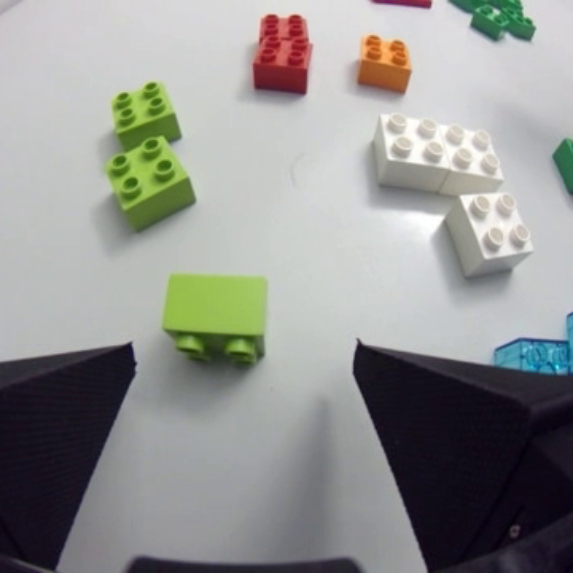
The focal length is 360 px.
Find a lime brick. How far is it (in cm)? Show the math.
Position in the image: (150, 180)
Endpoints: (116, 198), (180, 166)
Apparent size = sqrt((180 - 116)^2 + (198 - 166)^2) = 72 px
Physical size: about 3.0 cm
Depth = focal length * physical size / apparent size = 360 * 3.0 / 72 = 15.0 cm
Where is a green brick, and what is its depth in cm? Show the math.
Position in the image: (214, 315)
Endpoints: (164, 315), (264, 321)
Apparent size = sqrt((264 - 164)^2 + (321 - 315)^2) = 100 px
Physical size: about 3.1 cm
Depth = focal length * physical size / apparent size = 360 * 3.1 / 100 = 11.2 cm
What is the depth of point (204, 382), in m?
0.129
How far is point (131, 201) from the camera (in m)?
0.146
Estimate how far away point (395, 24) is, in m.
0.234
